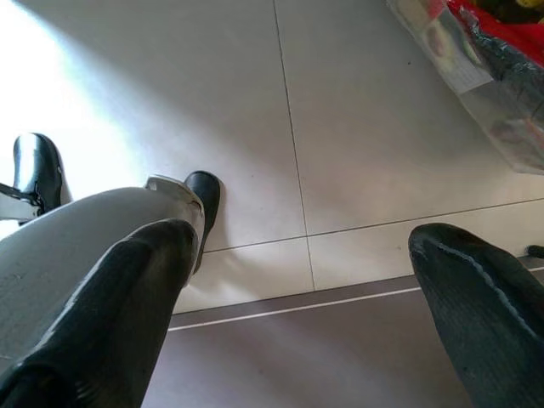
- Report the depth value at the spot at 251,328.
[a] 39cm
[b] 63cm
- b
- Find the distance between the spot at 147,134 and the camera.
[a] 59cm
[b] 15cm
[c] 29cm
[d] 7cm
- a
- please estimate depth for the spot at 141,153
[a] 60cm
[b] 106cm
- a
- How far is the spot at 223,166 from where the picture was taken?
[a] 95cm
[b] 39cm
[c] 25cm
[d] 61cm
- d
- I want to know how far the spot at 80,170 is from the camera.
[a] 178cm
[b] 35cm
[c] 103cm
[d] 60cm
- d
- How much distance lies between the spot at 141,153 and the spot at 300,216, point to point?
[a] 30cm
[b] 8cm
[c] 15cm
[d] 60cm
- a
